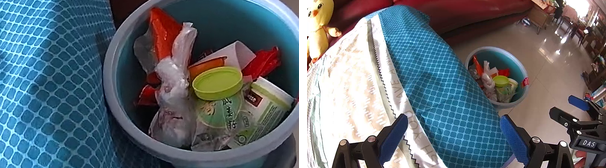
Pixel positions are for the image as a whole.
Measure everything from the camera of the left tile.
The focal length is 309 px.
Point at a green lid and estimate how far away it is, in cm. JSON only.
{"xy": [217, 82], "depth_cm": 33.7}
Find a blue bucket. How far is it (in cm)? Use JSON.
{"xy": [279, 29], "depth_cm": 36.9}
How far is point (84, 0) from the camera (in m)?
0.37
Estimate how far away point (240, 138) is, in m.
0.32
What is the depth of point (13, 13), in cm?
31.0
